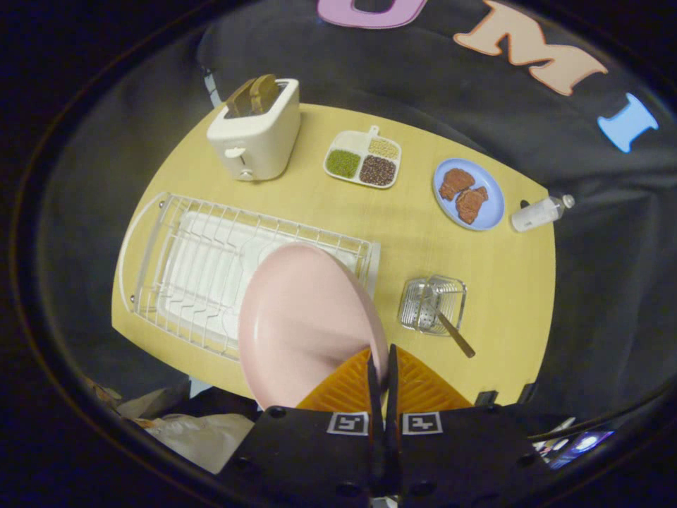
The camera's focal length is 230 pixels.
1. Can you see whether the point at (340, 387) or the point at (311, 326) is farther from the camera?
The point at (311, 326)
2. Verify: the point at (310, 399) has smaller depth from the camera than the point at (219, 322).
Yes
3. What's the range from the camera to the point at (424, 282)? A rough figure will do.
15 inches
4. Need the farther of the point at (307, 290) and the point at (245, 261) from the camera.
The point at (245, 261)
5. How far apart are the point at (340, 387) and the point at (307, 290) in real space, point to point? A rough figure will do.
5 inches
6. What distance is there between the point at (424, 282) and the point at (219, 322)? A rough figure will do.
16 inches
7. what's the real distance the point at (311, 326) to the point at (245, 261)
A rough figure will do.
10 inches
